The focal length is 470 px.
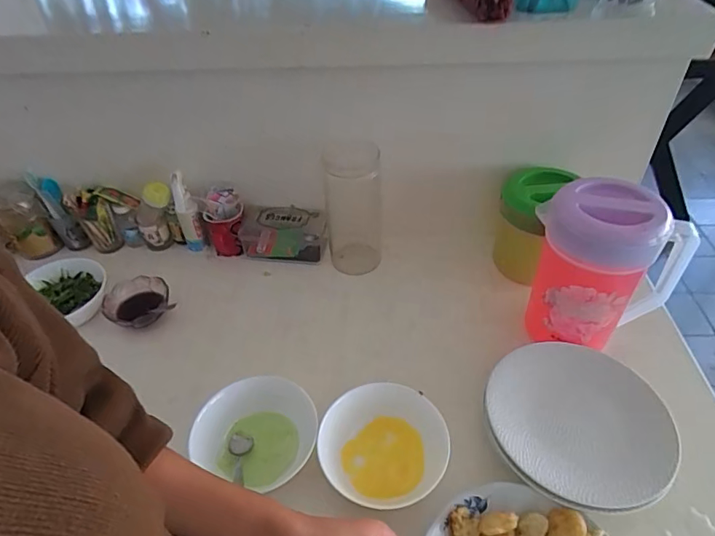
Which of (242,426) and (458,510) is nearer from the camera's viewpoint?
(458,510)

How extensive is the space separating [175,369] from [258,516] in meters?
0.366

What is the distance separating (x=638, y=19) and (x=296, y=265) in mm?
631

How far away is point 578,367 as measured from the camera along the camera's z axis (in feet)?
1.940

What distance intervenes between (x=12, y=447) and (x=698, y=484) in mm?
669

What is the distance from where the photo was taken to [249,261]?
2.815ft

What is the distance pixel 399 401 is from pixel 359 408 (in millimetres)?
50

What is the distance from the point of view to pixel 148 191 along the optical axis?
82.4 centimetres

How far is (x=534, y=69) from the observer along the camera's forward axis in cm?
69.4

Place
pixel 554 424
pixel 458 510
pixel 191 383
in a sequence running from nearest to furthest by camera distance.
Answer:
pixel 458 510 < pixel 554 424 < pixel 191 383

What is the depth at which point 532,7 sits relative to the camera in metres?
0.681

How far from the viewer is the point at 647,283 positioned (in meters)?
0.639

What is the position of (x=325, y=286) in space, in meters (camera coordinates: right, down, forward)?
(-0.054, 0.032, 0.804)

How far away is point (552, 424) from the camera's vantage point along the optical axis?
0.545 metres

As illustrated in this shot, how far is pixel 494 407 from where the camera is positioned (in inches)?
22.16

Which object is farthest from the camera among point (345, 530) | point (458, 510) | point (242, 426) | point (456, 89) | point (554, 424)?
point (456, 89)

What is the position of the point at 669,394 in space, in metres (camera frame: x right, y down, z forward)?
(0.431, 0.175, 0.651)

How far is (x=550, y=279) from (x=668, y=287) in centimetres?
16.4

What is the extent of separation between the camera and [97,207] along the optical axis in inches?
32.63

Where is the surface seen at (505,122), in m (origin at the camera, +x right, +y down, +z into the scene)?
(0.270, -0.264, 0.857)

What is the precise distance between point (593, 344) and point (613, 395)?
8.9 centimetres

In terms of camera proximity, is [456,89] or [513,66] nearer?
[513,66]

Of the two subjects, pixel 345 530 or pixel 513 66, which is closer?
pixel 345 530
